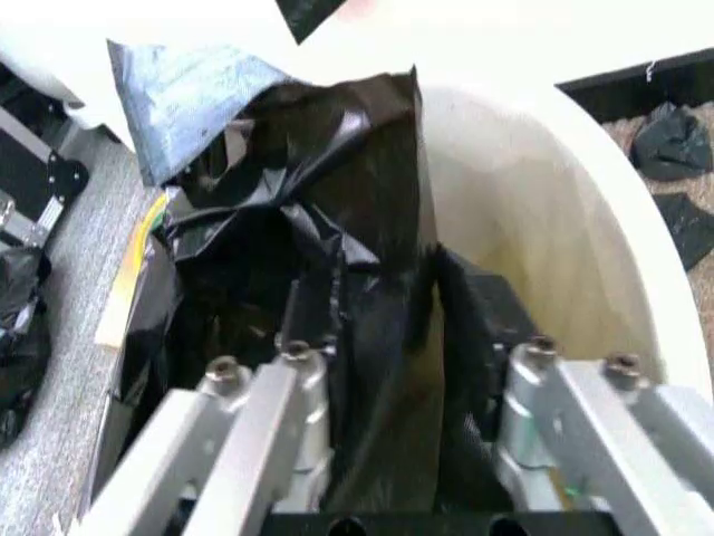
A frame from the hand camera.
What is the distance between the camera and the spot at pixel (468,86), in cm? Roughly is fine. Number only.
18

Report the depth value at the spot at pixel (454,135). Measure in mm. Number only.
203

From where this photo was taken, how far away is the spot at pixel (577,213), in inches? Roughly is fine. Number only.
6

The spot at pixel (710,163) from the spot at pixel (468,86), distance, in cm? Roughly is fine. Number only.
35

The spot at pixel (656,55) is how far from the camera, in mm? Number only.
359

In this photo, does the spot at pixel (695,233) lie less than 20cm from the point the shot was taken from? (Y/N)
N

